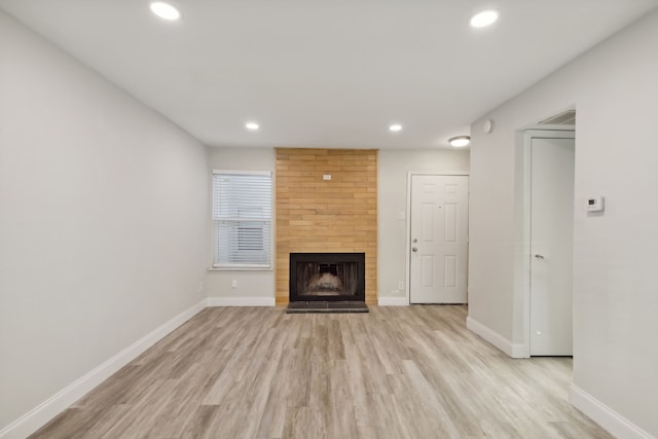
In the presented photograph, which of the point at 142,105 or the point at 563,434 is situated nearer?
the point at 563,434

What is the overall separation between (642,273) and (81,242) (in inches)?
145

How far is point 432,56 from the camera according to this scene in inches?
79.5

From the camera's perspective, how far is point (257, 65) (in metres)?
2.16

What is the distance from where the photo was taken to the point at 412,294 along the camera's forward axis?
461 cm

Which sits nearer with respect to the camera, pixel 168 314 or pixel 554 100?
pixel 554 100

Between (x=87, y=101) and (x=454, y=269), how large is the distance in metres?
4.89

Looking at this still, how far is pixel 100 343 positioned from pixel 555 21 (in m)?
3.90

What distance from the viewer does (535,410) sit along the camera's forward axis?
1979 millimetres

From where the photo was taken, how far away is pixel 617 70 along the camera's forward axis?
1.78 meters

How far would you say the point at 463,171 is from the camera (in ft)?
15.2

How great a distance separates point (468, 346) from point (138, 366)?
321 centimetres

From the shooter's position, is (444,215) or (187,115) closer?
(187,115)

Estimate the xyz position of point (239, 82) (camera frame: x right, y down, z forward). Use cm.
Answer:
(-77, -117, 244)

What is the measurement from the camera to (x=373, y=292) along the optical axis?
4598 millimetres

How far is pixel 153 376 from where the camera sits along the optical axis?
7.84 ft

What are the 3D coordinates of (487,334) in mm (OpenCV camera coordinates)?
(1739, 1261, 3113)

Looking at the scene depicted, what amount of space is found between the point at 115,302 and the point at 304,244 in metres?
2.57

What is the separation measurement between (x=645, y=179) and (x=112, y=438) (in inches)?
136

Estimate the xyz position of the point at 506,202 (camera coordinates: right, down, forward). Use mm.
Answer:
(1767, -174, 2832)

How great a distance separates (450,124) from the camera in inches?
137

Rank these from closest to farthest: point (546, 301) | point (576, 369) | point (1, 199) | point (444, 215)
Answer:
point (1, 199), point (576, 369), point (546, 301), point (444, 215)

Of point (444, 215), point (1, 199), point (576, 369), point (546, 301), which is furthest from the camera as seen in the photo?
point (444, 215)
